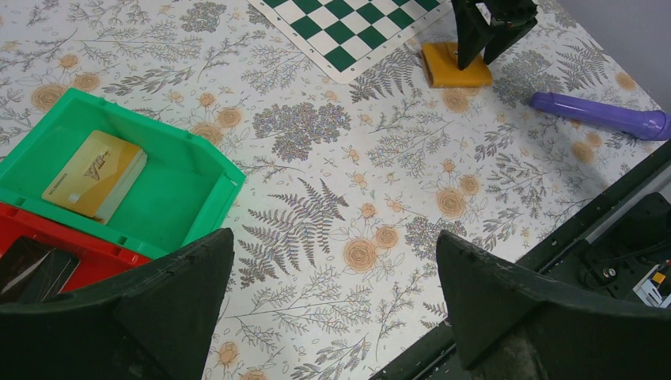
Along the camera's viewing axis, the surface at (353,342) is 36.3 cm out.
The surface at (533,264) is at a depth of 44.2 cm.
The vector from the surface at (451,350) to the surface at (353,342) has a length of 11.4 cm.
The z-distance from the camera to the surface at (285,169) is 42.1 cm.
